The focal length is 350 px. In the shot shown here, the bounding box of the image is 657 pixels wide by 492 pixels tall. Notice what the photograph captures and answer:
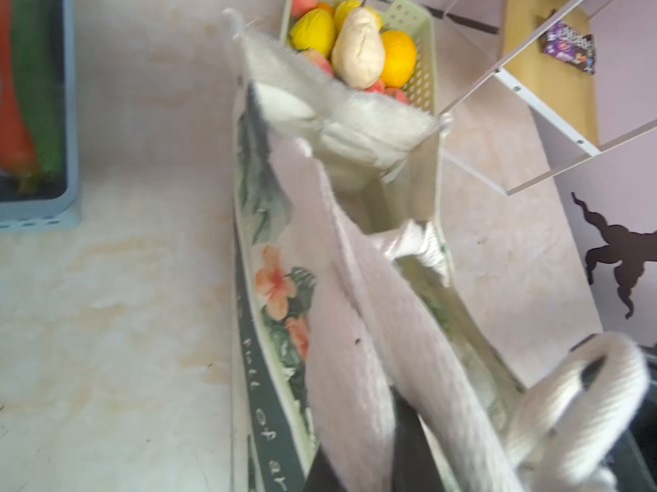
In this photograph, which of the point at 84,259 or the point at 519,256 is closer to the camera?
the point at 84,259

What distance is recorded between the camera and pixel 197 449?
1.097ft

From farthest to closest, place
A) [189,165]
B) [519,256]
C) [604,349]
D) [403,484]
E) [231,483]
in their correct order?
1. [519,256]
2. [189,165]
3. [231,483]
4. [604,349]
5. [403,484]

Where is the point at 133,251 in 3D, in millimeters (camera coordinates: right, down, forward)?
(-175, 2, 345)

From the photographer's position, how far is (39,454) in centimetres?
29.6

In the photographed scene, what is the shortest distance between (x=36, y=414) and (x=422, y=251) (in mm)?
308

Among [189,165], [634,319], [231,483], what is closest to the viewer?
[231,483]

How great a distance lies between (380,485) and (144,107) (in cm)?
40.2

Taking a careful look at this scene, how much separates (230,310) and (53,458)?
0.500ft

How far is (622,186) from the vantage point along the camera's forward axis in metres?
0.607

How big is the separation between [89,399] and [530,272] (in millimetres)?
594

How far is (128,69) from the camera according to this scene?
0.374 meters

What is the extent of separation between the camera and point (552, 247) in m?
0.608

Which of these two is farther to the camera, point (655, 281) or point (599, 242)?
point (599, 242)

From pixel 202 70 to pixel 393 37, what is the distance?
0.814 feet

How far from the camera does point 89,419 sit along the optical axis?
31.1cm

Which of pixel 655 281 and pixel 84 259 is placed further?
pixel 655 281

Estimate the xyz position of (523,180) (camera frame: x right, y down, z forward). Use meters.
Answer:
(0.368, -0.115, 0.614)

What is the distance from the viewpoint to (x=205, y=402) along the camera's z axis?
1.129ft

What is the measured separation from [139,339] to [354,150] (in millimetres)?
246

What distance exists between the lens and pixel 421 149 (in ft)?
0.727

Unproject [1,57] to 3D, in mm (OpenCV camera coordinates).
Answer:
(-253, -139, 293)

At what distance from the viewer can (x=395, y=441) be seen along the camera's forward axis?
7.5 cm
